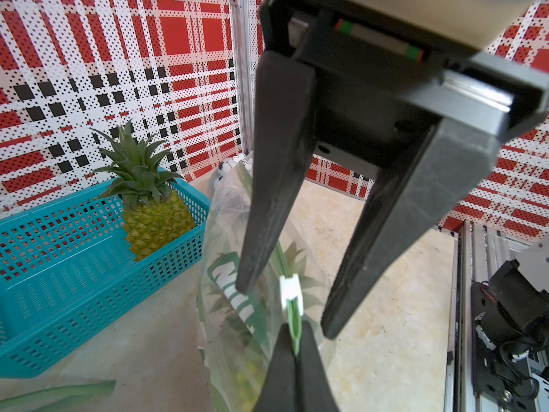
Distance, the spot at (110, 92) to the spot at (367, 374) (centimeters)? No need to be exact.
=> ~69 cm
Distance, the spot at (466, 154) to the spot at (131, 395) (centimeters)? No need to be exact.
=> ~44 cm
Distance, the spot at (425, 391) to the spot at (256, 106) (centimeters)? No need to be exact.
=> ~43 cm
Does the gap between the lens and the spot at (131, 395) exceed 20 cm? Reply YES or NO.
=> YES
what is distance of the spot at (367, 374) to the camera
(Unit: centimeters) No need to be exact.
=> ~33 cm
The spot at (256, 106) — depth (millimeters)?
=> ~79 mm
